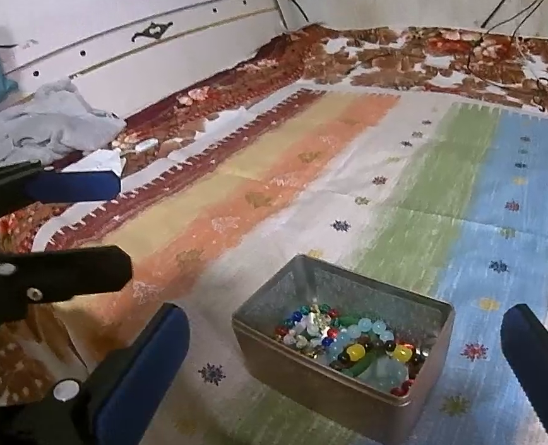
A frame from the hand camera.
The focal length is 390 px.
Query: What's the camera's distance to the spot at (494, 225), in centimeters? Number only.
Result: 40.4
Query: The tin located at (341, 391) vs the grey cloth located at (45, 122): is the first one farther from the camera?
Result: No.
Query: Estimate how far from the lens the spot at (324, 69) is. Give it in centimeters. Number only.
Result: 101.5
Query: Based on this photo, what's the distance between the grey cloth located at (45, 122) and the tin located at (341, 391), in centimeters? Number only.
Result: 81.7
Query: What distance separates the spot at (519, 141) from the camera, in centimeters? Number only.
Result: 56.1
Query: 220 cm — is the spot at (309, 27) closer than that to the camera?
Result: Yes.
Query: Which one's nearer, the spot at (51, 255) or the spot at (524, 324)?
Result: spot at (524, 324)
Query: Estimate how far the spot at (524, 324) lies from the spot at (339, 218) in the physical scene. Give it in centimeters. Number only.
Result: 38.7
